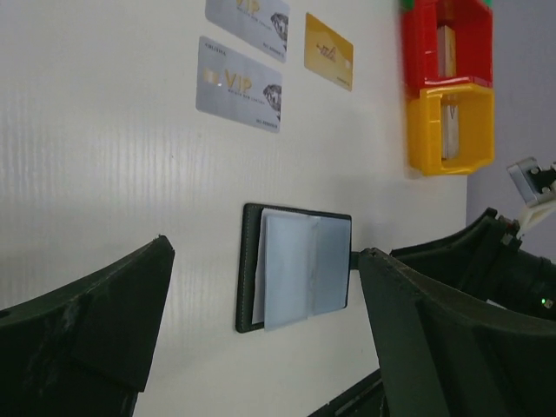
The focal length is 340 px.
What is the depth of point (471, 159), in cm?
54.7
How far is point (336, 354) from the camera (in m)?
0.37
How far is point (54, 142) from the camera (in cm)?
17.6
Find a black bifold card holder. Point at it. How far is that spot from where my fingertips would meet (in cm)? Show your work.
Where the fingertips would meet: at (265, 255), depth ≈ 14.9 cm
Black bifold card holder: at (296, 251), depth ≈ 30.3 cm
Ahead = object depth - fingertip depth = 30.3 - 14.9 = 15.4 cm
Right of the fingertips ≈ 2.1 cm
Down from the fingertips ≈ 1.6 cm
Straight-line distance = sqrt(ahead^2 + right^2 + down^2) = sqrt(15.4^2 + 2.1^2 + 1.6^2) = 15.6 cm
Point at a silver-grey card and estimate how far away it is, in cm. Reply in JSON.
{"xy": [238, 89], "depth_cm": 26.4}
